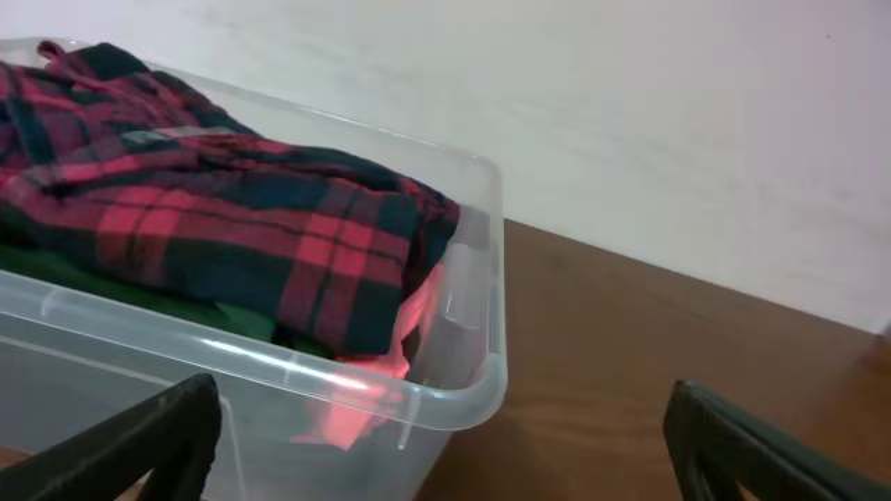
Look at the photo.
**The plaid garment at x=209, y=221 closer than 9.2 centimeters to the fingertips? Write 1 for yes and 0 for no.**
0

